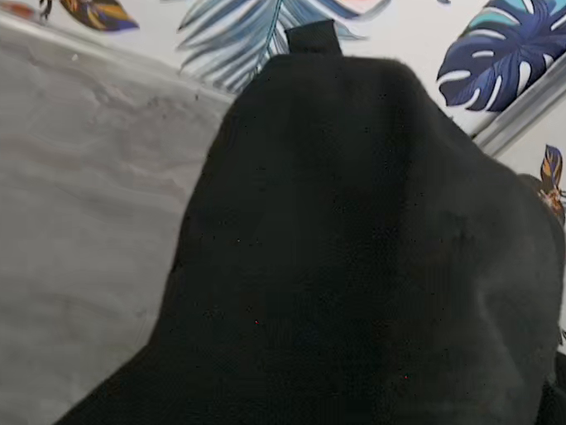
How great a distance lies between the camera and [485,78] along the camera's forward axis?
70.3cm

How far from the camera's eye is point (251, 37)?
611 mm

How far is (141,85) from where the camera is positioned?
56.5 cm

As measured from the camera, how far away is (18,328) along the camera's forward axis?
0.392 meters

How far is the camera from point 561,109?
69.7cm

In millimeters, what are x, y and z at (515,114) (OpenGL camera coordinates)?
(320, 129, -728)

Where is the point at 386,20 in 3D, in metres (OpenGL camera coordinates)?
(0.116, 0.194, -0.610)

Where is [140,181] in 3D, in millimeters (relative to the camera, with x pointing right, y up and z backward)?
(-106, 21, -502)

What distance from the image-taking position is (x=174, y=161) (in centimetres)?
53.5

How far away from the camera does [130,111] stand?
54.0cm

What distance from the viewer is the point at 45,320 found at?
0.403 meters

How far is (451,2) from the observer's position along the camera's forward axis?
23.58 inches
